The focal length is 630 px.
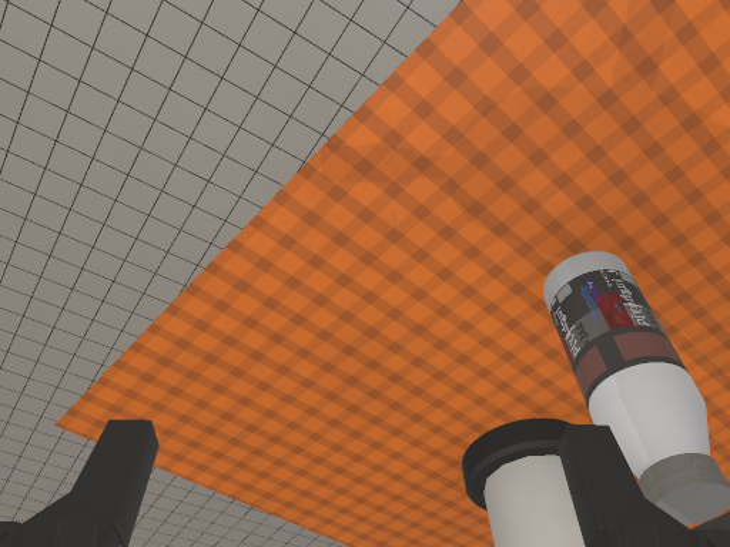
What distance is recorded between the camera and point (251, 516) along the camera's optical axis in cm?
47.1

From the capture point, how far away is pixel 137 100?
0.262 m

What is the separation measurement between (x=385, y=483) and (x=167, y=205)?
0.861 ft

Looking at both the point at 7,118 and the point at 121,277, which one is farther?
the point at 121,277

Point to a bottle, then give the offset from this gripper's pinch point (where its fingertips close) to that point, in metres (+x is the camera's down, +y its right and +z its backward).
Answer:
[636,385], offset (0.008, 0.113, -0.112)

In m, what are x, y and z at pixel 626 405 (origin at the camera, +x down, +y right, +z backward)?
(0.054, 0.107, -0.257)

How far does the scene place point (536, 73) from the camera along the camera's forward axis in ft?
0.861

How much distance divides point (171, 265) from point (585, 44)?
8.50 inches

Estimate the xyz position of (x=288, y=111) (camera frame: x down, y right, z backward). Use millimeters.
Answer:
(-69, -32, -269)

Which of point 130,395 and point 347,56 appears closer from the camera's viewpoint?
point 347,56

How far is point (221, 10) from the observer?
0.241 metres

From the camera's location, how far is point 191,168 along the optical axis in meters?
0.284

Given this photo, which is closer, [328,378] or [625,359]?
[625,359]

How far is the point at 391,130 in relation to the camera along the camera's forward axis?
0.276m

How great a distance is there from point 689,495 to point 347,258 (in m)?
0.179

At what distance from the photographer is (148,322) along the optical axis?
1.122 feet

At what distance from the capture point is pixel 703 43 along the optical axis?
0.258 metres

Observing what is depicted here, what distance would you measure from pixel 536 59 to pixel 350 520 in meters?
0.364
